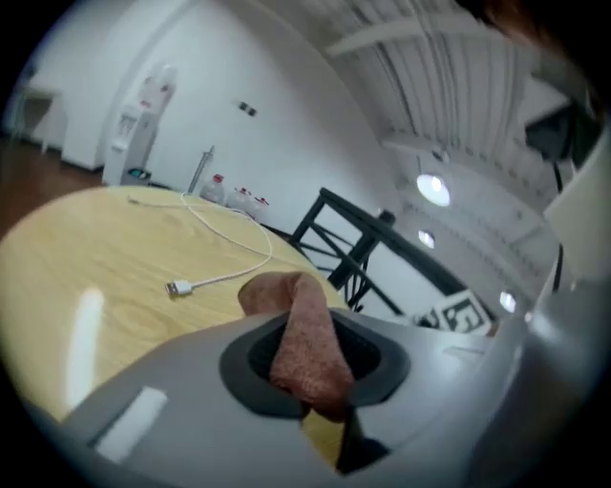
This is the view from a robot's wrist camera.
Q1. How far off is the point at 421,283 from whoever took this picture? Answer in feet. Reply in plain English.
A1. Roughly 9.0 feet from the viewpoint.

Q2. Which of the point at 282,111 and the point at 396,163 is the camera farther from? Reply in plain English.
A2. The point at 396,163 is further.

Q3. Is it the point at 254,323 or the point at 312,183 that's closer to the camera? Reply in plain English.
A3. The nearer one is the point at 254,323.

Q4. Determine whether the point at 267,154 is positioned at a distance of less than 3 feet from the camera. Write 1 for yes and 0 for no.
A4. 0

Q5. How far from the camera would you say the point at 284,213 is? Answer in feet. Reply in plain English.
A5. Estimated at 6.9 feet.

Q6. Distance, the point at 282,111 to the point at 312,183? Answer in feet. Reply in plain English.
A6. Roughly 3.4 feet in a straight line.

